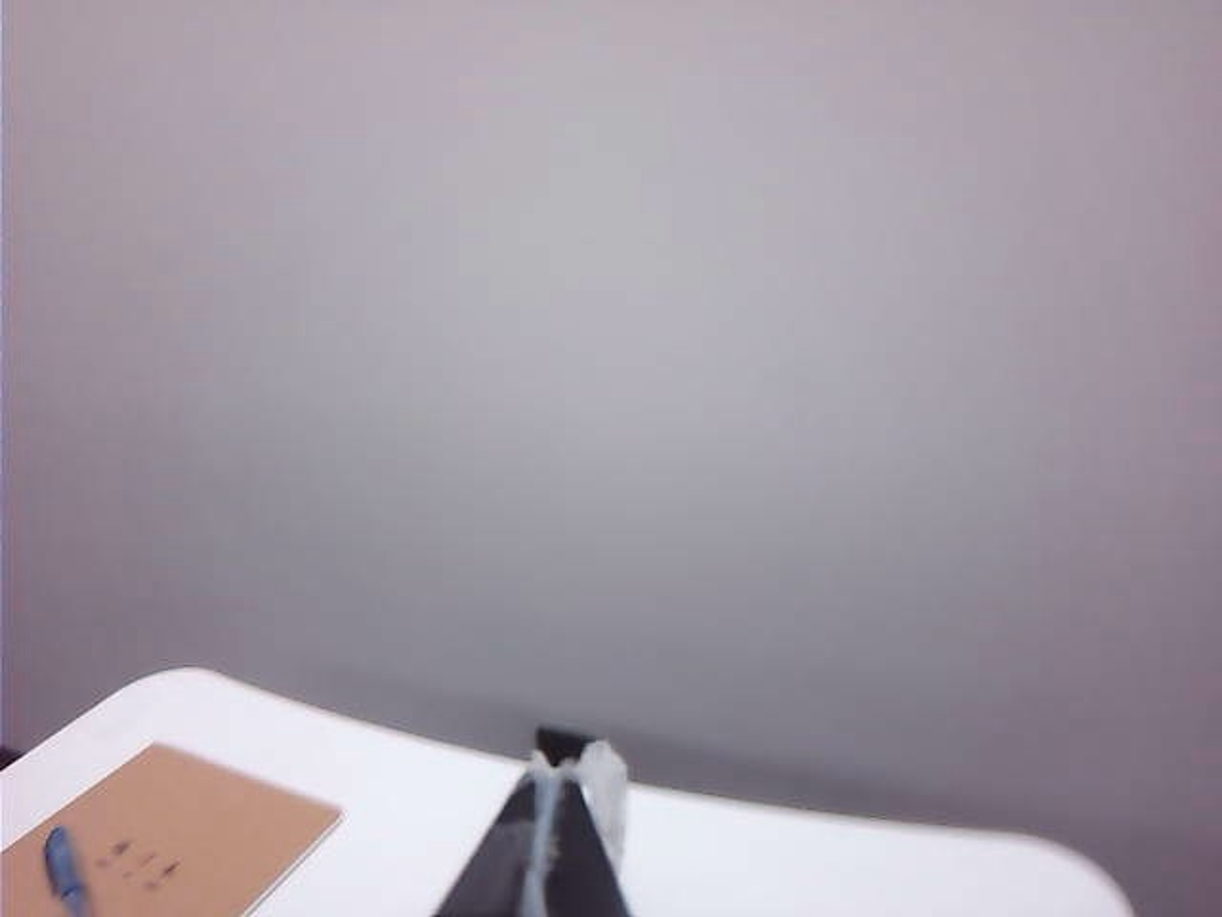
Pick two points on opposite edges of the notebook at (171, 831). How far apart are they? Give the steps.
Real size ≈ 19.3 cm
Edges: (35, 831), (331, 831)
Size in pixels = 331 − 35 = 296 px
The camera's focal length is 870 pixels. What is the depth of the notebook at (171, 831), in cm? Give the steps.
Depth = focal length × real size ÷ size in pixels = 870 × 19.3 ÷ 296 = 56.7 cm
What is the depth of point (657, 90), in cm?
71.7
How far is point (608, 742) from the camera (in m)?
1.023
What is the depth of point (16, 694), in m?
1.495
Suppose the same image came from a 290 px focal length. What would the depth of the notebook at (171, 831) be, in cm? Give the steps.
Depth = focal length × real size ÷ size in pixels = 290 × 19.3 ÷ 296 = 18.9 cm
